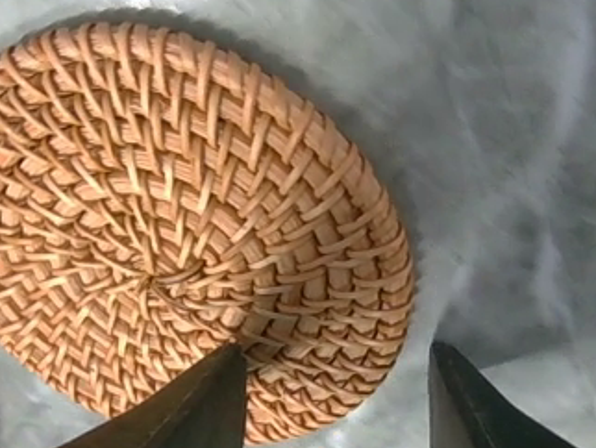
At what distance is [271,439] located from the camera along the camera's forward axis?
16.1 centimetres

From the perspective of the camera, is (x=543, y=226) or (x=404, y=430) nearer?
(x=543, y=226)

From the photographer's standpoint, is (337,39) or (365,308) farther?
(365,308)

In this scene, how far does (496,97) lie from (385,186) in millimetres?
25

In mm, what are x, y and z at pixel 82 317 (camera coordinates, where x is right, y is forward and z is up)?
(-45, 156, -20)

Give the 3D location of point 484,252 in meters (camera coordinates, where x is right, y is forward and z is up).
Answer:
(0.034, 0.130, -0.005)

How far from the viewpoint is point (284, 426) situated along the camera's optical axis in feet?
0.516

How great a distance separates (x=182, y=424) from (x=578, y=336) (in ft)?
0.258

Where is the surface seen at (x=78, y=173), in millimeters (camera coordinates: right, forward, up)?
(-40, 138, 9)

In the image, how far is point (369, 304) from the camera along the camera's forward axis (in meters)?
0.136

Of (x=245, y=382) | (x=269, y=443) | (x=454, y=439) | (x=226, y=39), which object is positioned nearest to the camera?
(x=454, y=439)

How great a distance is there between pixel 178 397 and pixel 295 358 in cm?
4.0

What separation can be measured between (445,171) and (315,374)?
0.051 metres

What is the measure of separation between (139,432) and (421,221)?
0.061 m

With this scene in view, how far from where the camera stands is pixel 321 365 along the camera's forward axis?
146 millimetres

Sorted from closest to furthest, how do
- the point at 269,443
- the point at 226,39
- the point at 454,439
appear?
the point at 454,439 → the point at 226,39 → the point at 269,443

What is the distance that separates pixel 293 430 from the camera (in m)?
0.157

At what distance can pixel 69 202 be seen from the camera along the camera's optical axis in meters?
0.141

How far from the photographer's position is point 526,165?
4.67 inches

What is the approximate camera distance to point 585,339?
0.135 metres

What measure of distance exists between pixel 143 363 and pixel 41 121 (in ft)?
0.181

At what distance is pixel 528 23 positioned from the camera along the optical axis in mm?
107

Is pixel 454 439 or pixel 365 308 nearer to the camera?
pixel 454 439
